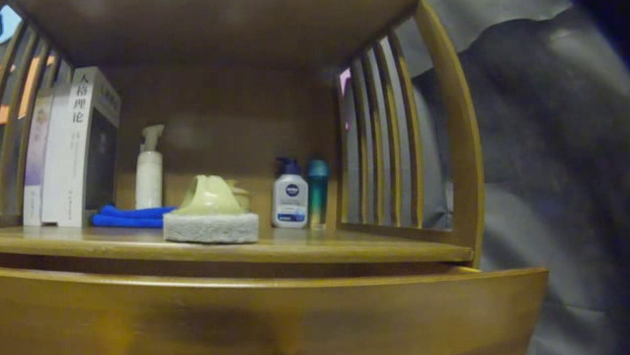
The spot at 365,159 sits 53.5 cm from the camera.
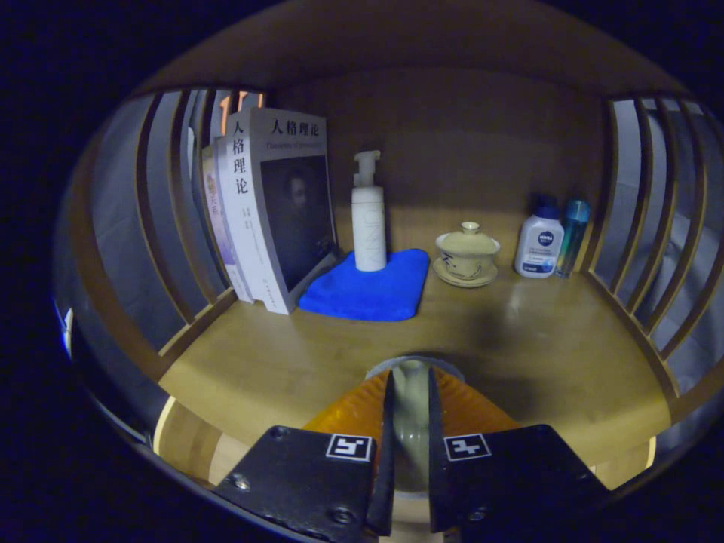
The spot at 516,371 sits 15.9 cm from the camera.
